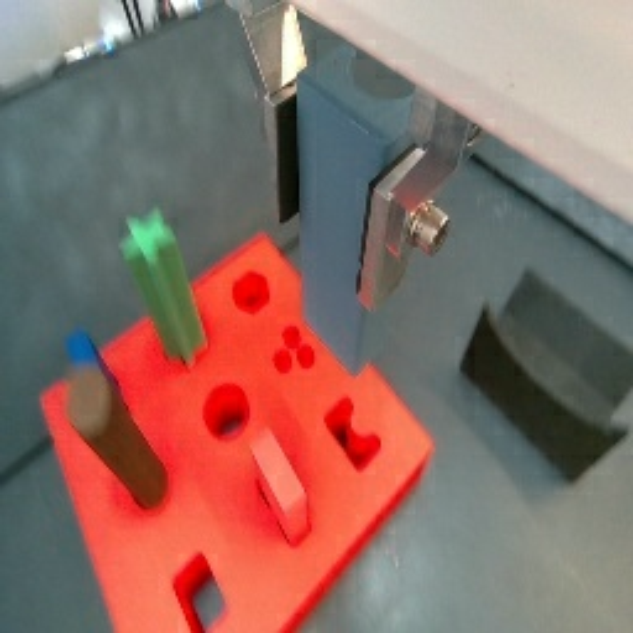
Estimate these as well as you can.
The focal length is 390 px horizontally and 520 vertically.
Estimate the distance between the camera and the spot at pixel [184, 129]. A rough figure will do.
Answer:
397 millimetres.
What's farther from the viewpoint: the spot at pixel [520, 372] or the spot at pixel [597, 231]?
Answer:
The spot at pixel [597, 231].
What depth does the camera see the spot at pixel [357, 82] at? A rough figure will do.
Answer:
121 millimetres.
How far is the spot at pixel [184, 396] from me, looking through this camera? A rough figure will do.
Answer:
321 millimetres.
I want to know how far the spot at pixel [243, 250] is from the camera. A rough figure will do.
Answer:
397 millimetres.
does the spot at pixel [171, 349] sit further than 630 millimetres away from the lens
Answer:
No.
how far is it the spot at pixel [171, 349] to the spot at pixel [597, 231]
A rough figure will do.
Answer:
480 millimetres.
